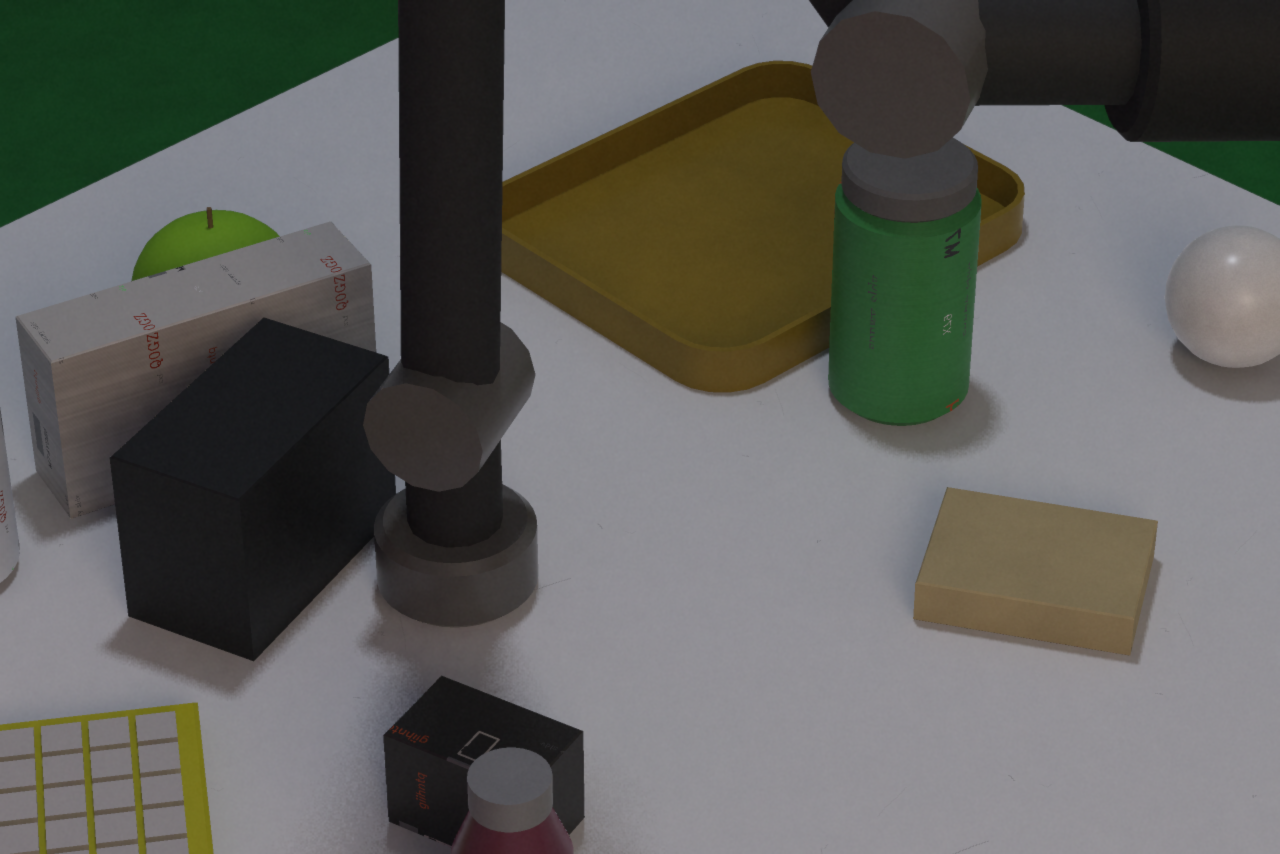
**Which is at a greater distance from the camera, point column 1178, row 653 or point column 327, row 140?**
Point column 327, row 140

**Say the depth of the jar located at column 904, row 283. I need it in m.**
1.51 m

**Say the depth of the box located at column 1036, row 570. I need it in m.**
1.44 m

**I'd like to know which is nearer the camera: point column 529, row 205 or point column 513, row 508.**
Point column 513, row 508

**From the camera's point of view, which is nearer: point column 204, row 547 or point column 632, row 234?**
Point column 204, row 547

**I want to know how far the ball located at column 1227, row 296 is from the camera. I need it in m.**
1.56 m

